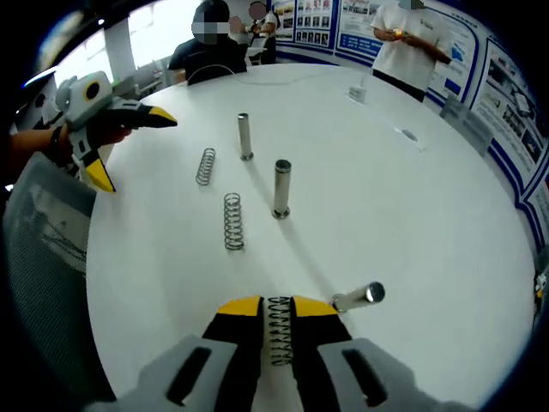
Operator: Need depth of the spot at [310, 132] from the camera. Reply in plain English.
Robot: The spot at [310, 132] sits 25.2 centimeters from the camera.
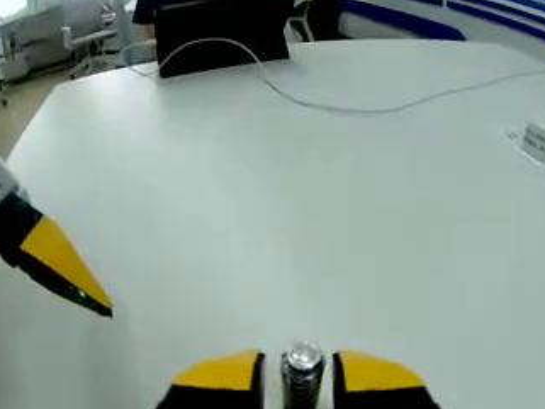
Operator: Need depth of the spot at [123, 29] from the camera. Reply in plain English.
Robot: The spot at [123, 29] sits 109.8 centimeters from the camera.
